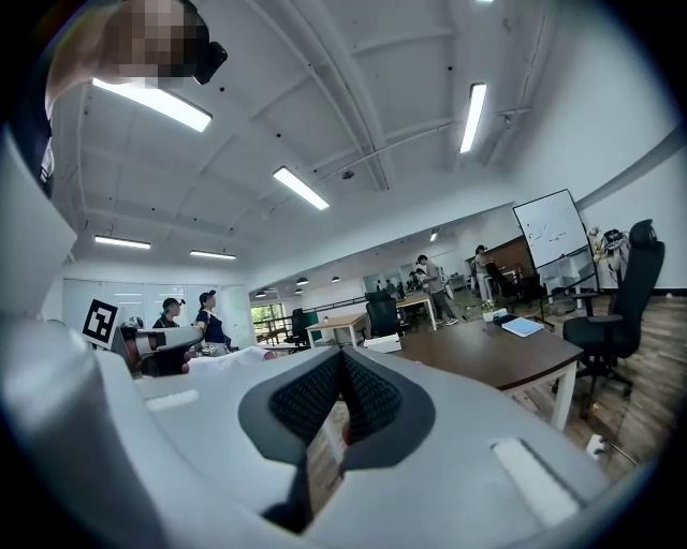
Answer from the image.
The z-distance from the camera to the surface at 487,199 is 264.9 cm.
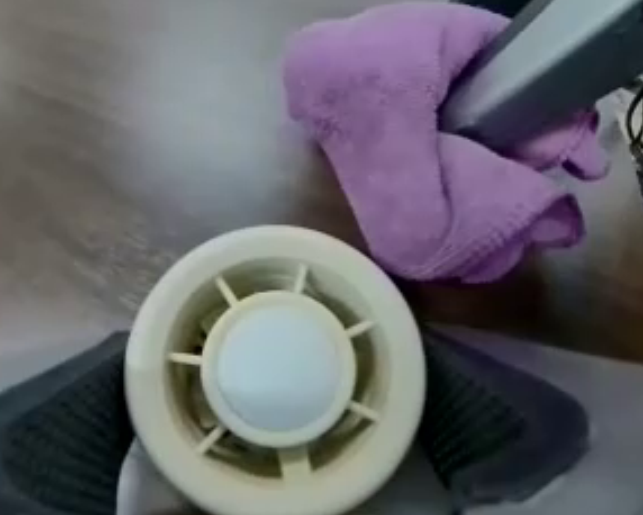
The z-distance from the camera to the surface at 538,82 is 8.4 cm.
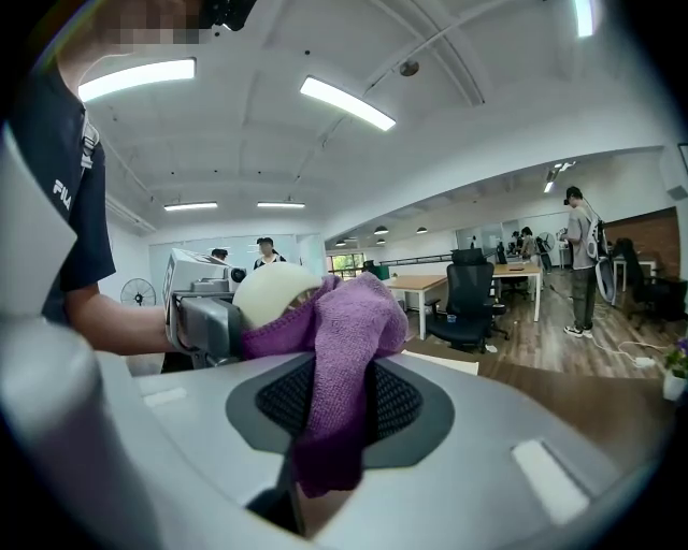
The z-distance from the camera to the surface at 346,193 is 447.7 cm.
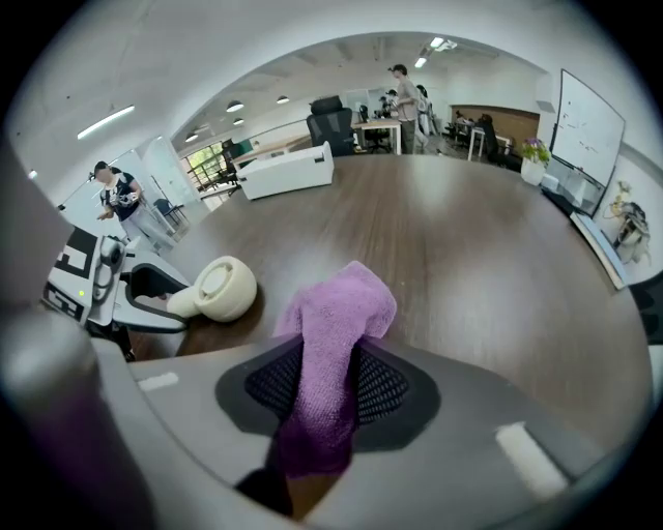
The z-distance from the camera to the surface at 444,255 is 17.5 cm.
